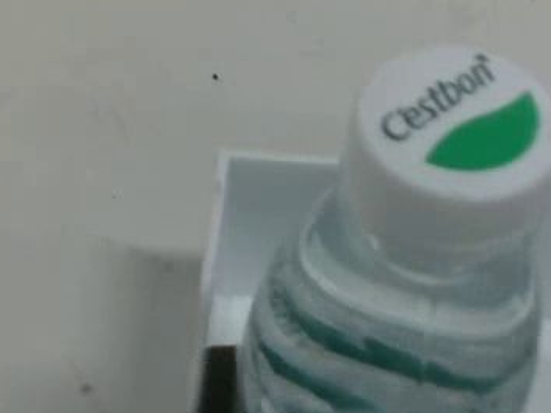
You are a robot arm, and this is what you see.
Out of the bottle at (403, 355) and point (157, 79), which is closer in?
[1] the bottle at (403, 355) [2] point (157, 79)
1
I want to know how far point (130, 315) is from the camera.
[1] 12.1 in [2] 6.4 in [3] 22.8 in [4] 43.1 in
1
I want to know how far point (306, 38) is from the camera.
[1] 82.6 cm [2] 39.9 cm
2
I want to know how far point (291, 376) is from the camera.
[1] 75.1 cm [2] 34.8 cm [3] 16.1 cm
3
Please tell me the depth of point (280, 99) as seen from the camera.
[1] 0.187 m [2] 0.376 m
2
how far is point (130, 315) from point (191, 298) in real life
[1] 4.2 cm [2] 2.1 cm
2
